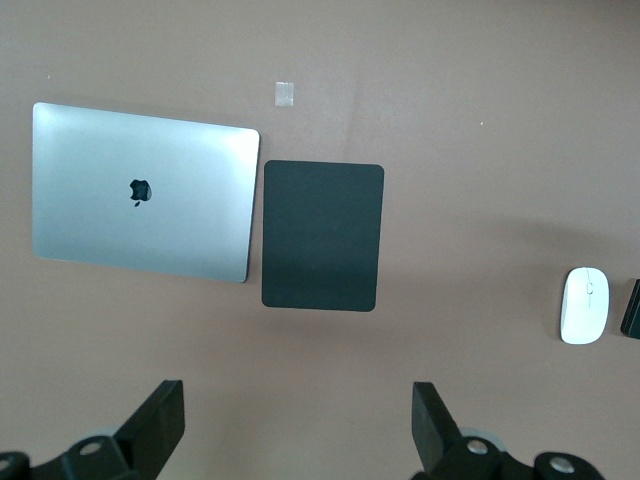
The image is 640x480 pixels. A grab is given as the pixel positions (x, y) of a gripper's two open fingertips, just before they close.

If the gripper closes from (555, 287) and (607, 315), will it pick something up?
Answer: Yes

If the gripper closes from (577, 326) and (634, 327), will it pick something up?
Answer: No

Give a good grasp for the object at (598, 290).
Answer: [[553, 304], [609, 306]]

